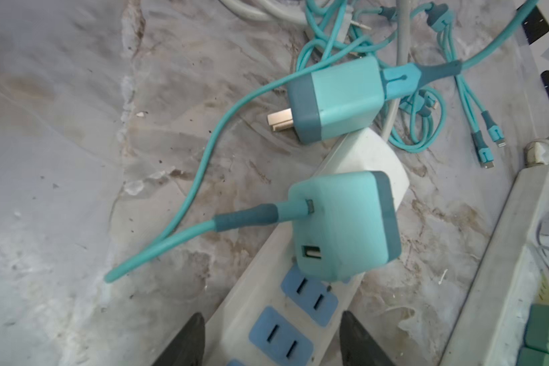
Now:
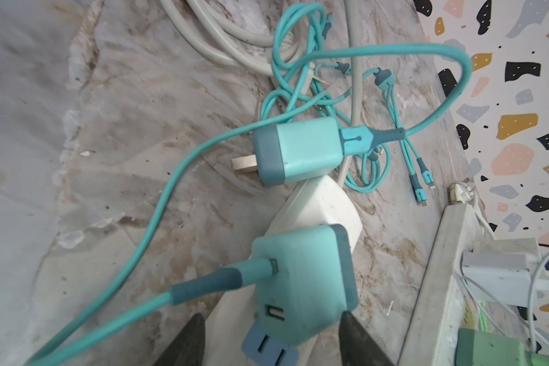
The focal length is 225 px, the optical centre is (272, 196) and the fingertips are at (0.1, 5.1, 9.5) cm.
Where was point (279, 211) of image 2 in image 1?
[317, 168]
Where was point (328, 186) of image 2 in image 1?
[369, 138]
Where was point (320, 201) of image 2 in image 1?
[360, 154]
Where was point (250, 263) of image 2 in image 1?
[287, 202]
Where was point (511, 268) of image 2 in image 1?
out of view
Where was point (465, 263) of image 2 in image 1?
[543, 231]
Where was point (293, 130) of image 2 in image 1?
[328, 75]
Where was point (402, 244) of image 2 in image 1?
[460, 209]
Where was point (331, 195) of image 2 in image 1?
[373, 148]
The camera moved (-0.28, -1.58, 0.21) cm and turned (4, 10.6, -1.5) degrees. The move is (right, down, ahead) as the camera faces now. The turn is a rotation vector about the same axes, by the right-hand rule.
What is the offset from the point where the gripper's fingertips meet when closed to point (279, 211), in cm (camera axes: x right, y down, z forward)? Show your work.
In image 1: (317, 168)
Lens distortion: small, but non-square pixels can throw off triangulation
Depth by eye ~ 15.5 cm
Right of the camera ~ 0.4 cm
Down from the camera ~ 0.9 cm
Offset = (right, down, depth) - fingertips = (0.4, 0.9, 15.5) - (0.1, 5.1, 9.5) = (0.3, -4.2, 6.0) cm
If I closed now, would that point be between the fingertips? no
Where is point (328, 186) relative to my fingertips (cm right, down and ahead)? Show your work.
In image 1: (369, 138)
Lens distortion: small, but non-square pixels can throw off triangulation
Depth by eye ~ 14.9 cm
Right of the camera = (x - centre x) * depth / focal length = (328 - 272) * 14.9 / 225 = 3.7 cm
Down from the camera = (y - centre y) * depth / focal length = (186 - 196) * 14.9 / 225 = -0.7 cm
Offset = (right, down, depth) - fingertips = (3.7, -0.7, 14.9) - (0.1, 5.1, 9.5) = (3.6, -5.8, 5.4) cm
If I closed now, would that point be between the fingertips? no
